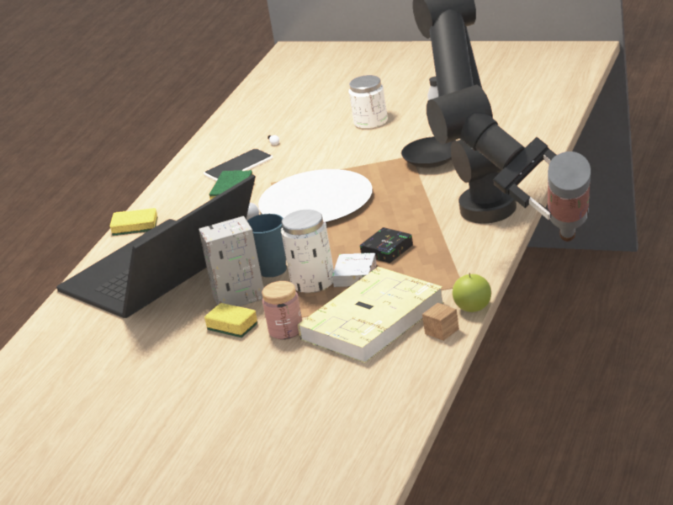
### How far back from the lens is the spot at pixel (410, 301)? Round it.
3.1 meters

### Please tell me the depth of the sponge located at (134, 221) as seen from the camera. Round it.
3.6 meters

### Looking at this photo, what's the depth of the laptop located at (156, 257)? Round it.
3.2 meters

### Any idea how far the laptop located at (156, 257) is from the spot at pixel (195, 270)? Round it.
0.2 meters

### What's the distance from my viewpoint to the jar located at (282, 310)? Round it.
3.1 meters

### Distance of the spot at pixel (633, 119) from the lens? Round it.
5.1 meters

